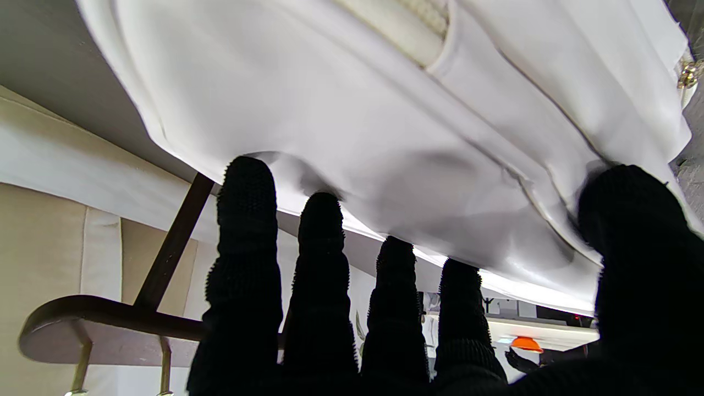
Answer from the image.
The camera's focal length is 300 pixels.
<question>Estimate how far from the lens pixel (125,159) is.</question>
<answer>That's 34.5 centimeters.</answer>
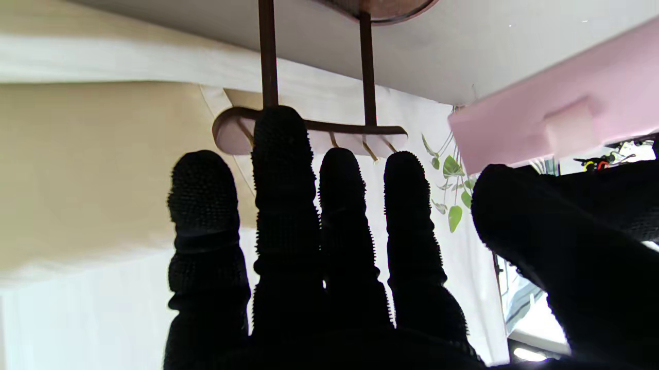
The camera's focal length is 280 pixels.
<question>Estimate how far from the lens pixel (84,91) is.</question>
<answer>That's 32.9 centimeters.</answer>
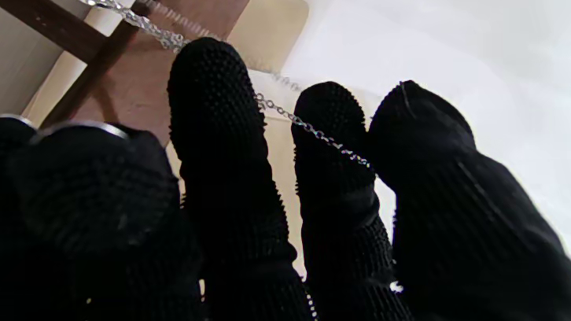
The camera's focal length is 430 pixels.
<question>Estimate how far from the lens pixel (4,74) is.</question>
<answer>That's 32.2 centimeters.</answer>
